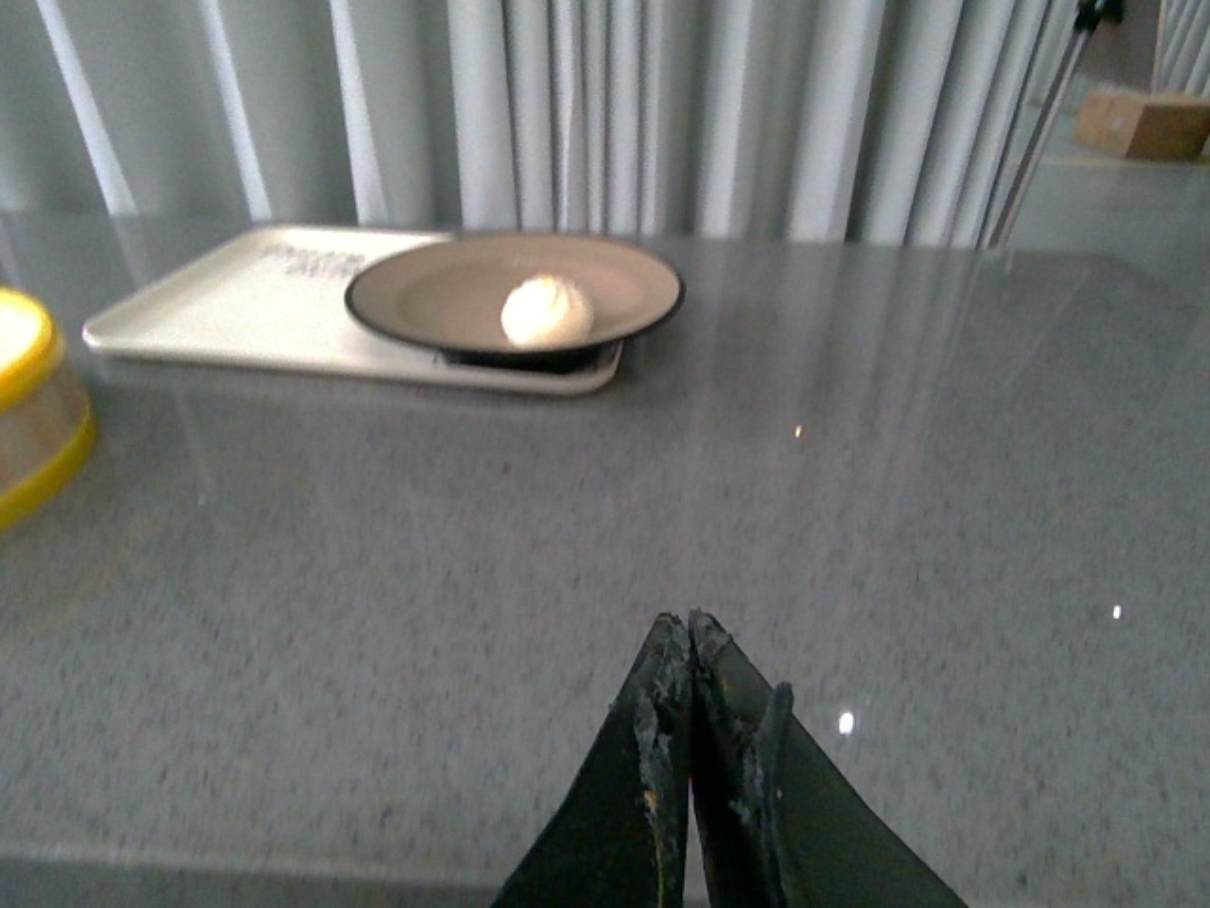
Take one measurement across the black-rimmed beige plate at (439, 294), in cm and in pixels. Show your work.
True size ≈ 21.3 cm
Edge pixels: (346, 299), (679, 299)
Size in the image = 679 - 346 = 333 px
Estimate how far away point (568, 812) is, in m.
0.065
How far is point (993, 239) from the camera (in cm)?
76.8
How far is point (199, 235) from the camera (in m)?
0.733
